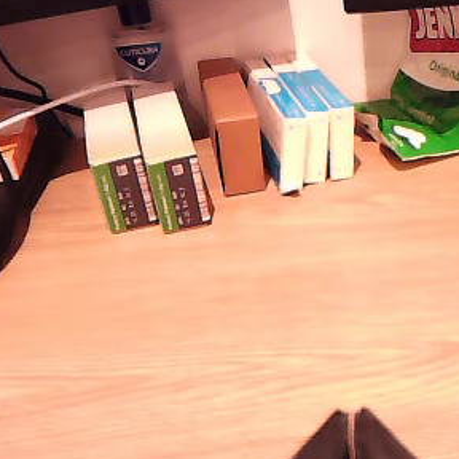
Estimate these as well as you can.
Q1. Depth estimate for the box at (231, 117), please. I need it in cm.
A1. 48.1 cm

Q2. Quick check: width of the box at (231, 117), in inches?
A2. 1.3 in

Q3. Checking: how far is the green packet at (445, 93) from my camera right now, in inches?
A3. 22.2 in

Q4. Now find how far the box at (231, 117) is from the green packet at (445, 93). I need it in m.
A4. 0.179 m

